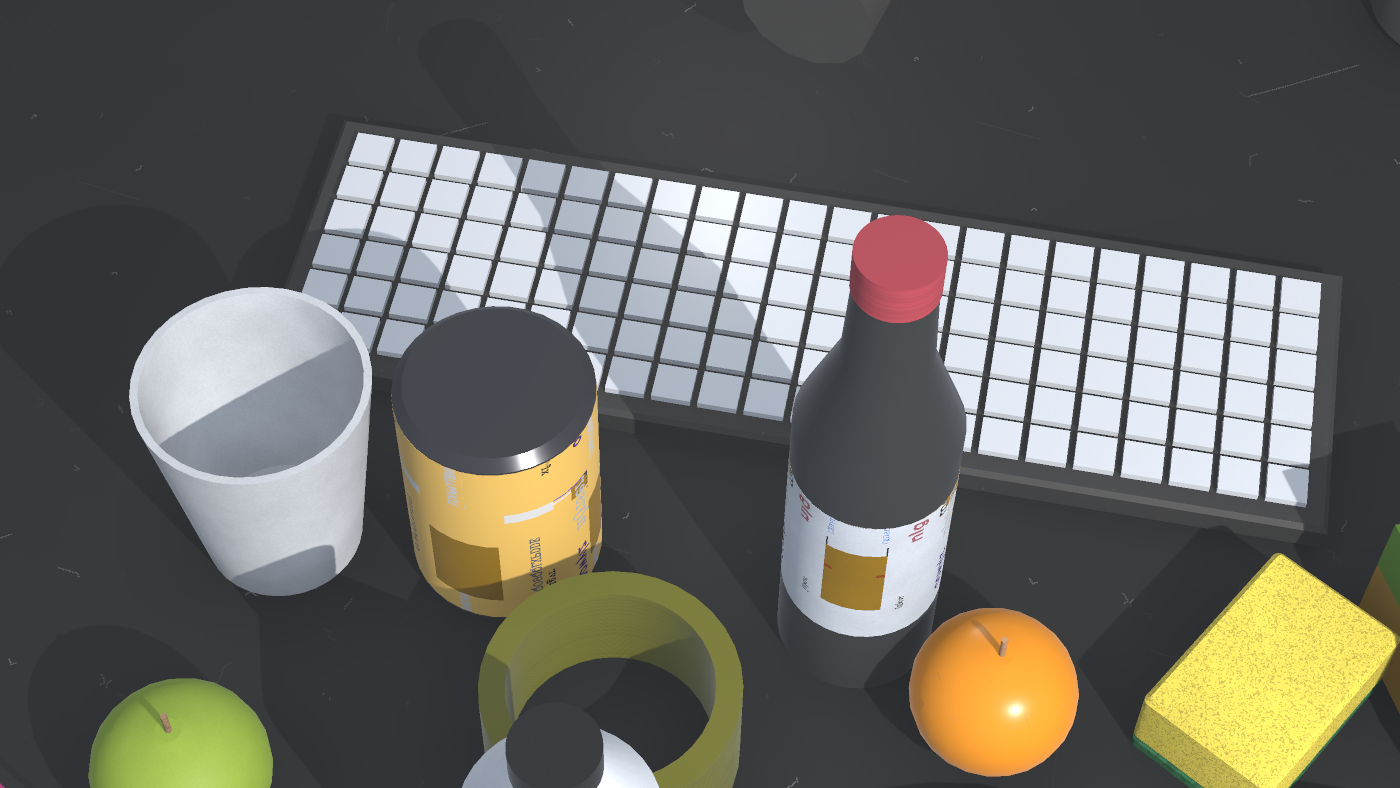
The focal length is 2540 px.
1. Determine whether the keyboard @ (764, 301) is positioned farther from the camera than the can @ (499, 456).
Yes.
2. Give me the direct distance from the sponge @ (1265, 684) to the can @ (499, 456).
11.5 in.
3. Estimate how far the surface at (689, 642) lies from the cup @ (256, 419) in the physical scene.
7.8 in.
